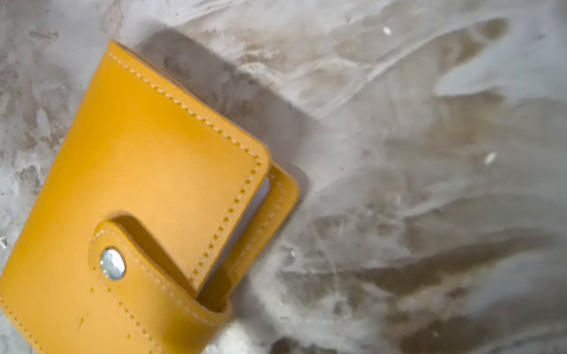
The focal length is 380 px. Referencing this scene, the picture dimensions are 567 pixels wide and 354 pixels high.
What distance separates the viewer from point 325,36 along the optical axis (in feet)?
0.38

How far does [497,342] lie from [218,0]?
0.391 feet

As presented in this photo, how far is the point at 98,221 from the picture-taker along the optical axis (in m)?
0.12

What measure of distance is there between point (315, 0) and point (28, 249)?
0.13 m

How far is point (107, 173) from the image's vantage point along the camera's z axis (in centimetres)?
11.3

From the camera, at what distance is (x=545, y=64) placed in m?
0.10

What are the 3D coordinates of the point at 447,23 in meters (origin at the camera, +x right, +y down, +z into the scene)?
(0.041, -0.038, 0.108)

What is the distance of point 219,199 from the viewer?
104 mm

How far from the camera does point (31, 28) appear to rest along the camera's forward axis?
14.9 cm

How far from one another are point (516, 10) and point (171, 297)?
11.1cm

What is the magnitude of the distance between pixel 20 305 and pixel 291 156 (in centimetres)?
11.2

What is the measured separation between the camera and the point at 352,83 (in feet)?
0.38

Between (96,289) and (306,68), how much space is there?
0.09m

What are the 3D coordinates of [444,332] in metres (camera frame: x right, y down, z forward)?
(0.039, 0.037, 0.110)

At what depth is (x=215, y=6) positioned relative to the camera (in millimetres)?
125

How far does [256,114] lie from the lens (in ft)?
0.40

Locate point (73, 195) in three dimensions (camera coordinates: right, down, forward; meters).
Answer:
(-0.070, 0.006, 0.117)
